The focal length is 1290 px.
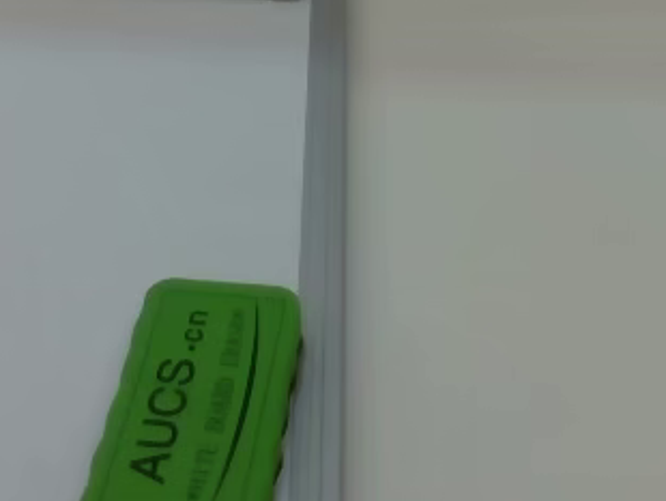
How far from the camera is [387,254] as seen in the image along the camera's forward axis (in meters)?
0.519

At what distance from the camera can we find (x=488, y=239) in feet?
1.718

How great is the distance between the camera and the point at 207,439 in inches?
16.99

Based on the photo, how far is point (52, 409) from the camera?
0.469m

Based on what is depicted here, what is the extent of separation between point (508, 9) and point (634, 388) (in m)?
0.236

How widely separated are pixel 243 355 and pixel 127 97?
0.580ft

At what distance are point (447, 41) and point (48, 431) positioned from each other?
10.74 inches

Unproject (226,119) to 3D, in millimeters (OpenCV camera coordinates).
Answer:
(-47, -58, 576)

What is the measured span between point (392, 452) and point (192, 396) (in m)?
0.072

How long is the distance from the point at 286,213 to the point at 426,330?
0.083m

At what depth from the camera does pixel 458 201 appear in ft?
1.770

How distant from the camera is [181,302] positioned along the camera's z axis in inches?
18.82

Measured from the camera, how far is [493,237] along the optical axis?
1.721 feet

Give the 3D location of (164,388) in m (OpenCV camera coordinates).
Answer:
(-0.058, 0.047, 0.448)

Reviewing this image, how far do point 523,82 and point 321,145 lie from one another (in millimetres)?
103

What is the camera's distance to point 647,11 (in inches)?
24.87

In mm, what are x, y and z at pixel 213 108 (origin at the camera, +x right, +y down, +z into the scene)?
(-53, -64, 581)

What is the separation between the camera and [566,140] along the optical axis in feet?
1.855
